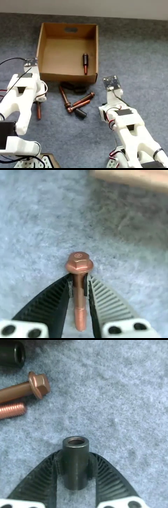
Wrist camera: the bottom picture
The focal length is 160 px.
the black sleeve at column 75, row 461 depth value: 10.6 centimetres
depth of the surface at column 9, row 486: 13.2 centimetres
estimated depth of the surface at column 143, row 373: 13.1 centimetres
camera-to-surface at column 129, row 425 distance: 13.2 centimetres
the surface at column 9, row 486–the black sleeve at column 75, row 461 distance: 6.5 centimetres
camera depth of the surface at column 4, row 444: 13.3 centimetres
